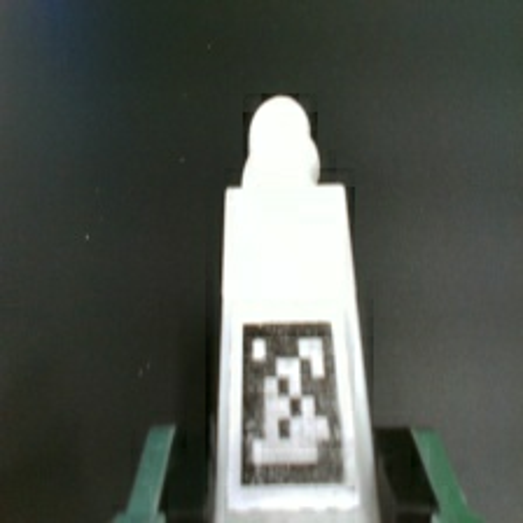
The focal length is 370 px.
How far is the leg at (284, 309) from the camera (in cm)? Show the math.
True span ≈ 2.5 cm
Opposite edges: (222, 309), (356, 309)
Span in the image = 356 − 222 = 134 px
Depth = focal length × true span ÷ span in the image = 370 × 2.5 ÷ 134 = 6.9 cm
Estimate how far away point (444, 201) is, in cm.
12.9
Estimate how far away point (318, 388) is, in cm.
7.4
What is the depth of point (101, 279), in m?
0.123
